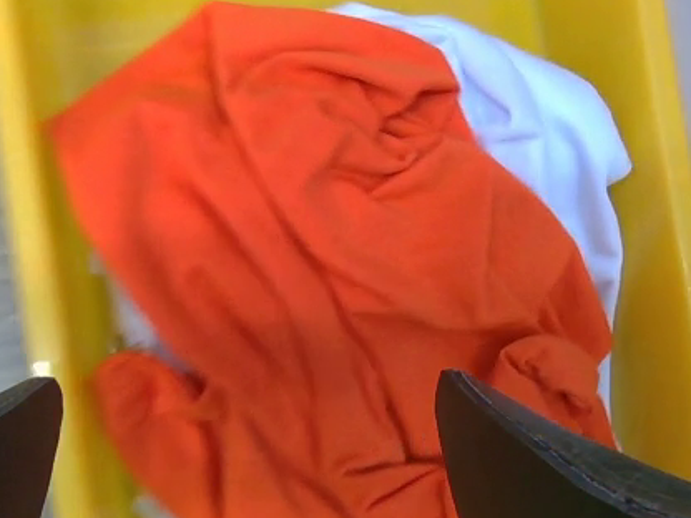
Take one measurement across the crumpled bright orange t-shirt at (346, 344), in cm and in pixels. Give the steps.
Real span ≈ 17.9 cm
Edges: (146, 487), (544, 204)
Span in the image = sqrt((544 - 146)^2 + (487 - 204)^2) = 488 px
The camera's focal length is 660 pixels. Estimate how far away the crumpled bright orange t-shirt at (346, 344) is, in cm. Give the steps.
Depth = focal length * real span / span in the image = 660 * 17.9 / 488 = 24.2 cm
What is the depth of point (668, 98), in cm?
25.2
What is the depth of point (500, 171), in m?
0.240
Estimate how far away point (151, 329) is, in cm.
23.5
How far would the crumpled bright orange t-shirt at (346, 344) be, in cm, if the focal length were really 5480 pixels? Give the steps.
Depth = focal length * real span / span in the image = 5480 * 17.9 / 488 = 201.0 cm
